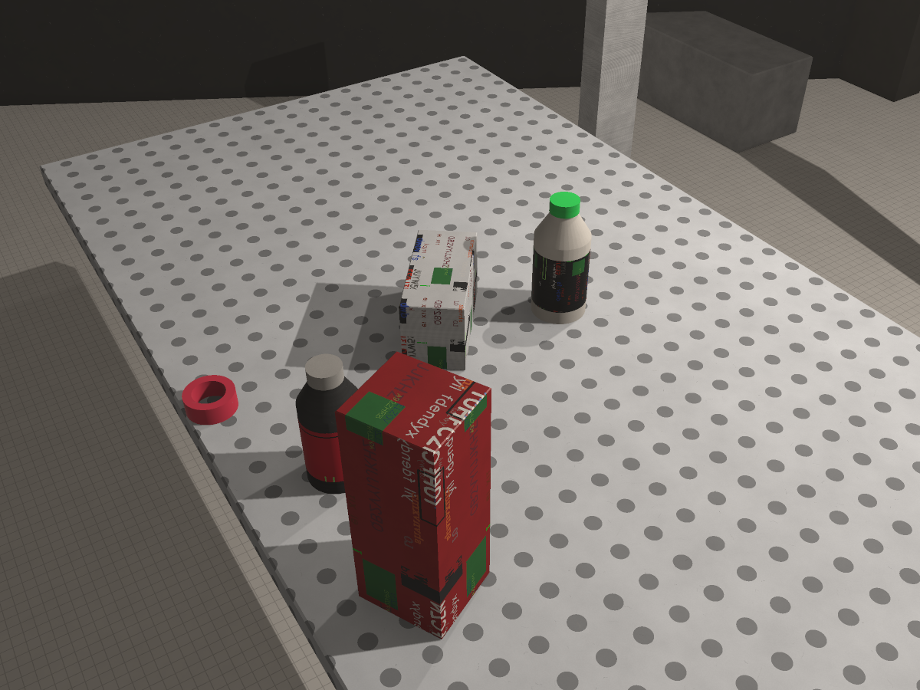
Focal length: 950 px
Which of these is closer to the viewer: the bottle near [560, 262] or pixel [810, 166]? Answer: the bottle near [560, 262]
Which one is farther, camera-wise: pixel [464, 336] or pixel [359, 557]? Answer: pixel [464, 336]
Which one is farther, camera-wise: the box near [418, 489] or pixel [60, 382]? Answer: pixel [60, 382]
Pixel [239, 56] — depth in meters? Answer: roughly 3.1 meters
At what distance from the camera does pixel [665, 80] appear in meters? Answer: roughly 3.0 meters
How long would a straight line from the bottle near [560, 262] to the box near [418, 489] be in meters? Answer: roughly 0.4 meters
